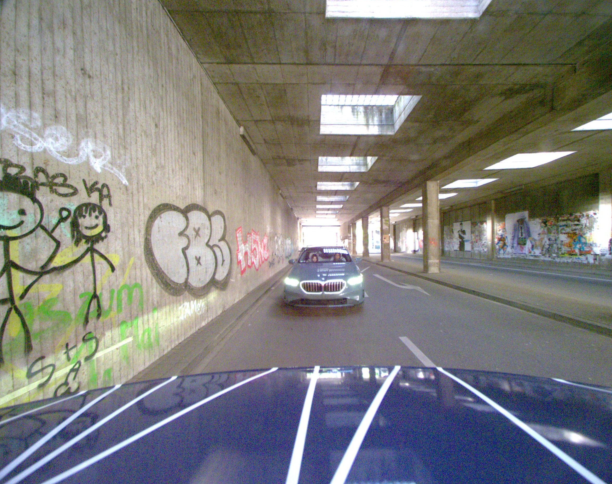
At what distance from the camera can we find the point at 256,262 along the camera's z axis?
8742mm

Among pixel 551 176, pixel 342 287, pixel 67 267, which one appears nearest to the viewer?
pixel 67 267

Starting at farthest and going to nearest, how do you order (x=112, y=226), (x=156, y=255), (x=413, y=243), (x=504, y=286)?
(x=413, y=243)
(x=504, y=286)
(x=156, y=255)
(x=112, y=226)

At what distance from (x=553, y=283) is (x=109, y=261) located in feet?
41.2

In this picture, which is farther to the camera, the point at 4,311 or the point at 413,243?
the point at 413,243

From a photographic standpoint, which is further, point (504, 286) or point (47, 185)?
point (504, 286)

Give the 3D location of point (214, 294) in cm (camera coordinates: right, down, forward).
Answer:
(-189, 108, 500)

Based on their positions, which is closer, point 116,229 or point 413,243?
point 116,229

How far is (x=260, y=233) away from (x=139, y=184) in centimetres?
646

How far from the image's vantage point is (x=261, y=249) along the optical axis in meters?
9.52

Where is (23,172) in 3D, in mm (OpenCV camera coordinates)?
(-2075, -508, 1873)

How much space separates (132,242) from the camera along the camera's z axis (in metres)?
2.88

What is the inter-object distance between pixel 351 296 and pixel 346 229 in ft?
109

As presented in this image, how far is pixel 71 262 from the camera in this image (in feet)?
7.19

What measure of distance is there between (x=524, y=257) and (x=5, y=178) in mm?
20595

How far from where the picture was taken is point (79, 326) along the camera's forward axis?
2215 millimetres

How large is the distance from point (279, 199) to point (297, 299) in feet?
34.4

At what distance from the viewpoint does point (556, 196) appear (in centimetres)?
1249

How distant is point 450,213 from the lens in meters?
22.8

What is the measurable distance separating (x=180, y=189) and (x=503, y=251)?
20.4 metres

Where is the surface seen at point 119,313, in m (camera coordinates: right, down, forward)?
(-2.01, 0.77, 2.66)

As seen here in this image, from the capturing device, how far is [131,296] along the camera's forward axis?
2.84 meters

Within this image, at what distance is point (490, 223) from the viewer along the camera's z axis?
17.1m
